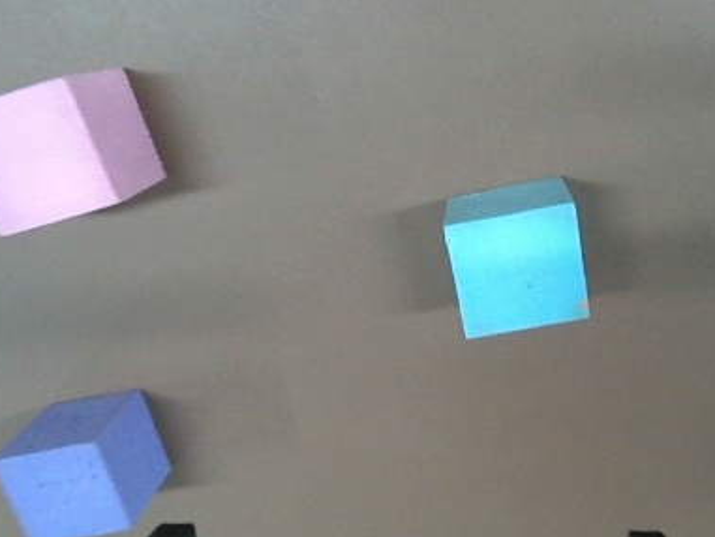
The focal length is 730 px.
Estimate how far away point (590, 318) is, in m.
0.418
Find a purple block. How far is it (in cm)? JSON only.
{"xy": [83, 468], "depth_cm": 39.2}
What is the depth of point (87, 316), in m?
0.423
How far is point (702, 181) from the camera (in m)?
0.388
